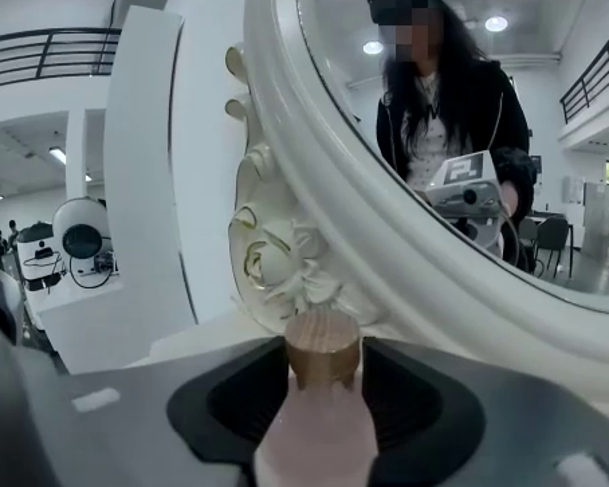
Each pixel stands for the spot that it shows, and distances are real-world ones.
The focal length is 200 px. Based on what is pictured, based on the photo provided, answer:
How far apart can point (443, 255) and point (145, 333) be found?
3.280 feet

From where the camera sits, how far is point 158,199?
679mm

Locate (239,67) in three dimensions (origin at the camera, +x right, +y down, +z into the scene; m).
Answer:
(-0.068, -0.171, 0.158)

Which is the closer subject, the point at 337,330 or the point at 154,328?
the point at 337,330

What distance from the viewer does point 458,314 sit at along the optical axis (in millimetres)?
73

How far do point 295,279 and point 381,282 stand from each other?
0.076 meters

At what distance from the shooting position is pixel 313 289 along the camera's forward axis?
151 millimetres

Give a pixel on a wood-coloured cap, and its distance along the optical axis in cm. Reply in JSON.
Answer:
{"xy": [325, 346], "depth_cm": 8.7}

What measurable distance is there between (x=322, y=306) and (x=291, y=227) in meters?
0.064

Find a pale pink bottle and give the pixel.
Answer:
(313,432)

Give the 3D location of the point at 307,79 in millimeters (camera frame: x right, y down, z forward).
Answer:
(0, -113, 117)

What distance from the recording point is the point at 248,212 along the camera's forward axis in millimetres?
196

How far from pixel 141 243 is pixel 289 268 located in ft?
2.542

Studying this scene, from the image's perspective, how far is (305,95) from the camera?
11.2cm

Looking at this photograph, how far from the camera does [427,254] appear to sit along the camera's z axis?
0.080m

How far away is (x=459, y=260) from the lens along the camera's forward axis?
0.075m

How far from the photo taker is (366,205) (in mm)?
94

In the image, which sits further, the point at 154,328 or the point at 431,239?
the point at 154,328

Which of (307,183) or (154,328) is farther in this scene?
(154,328)
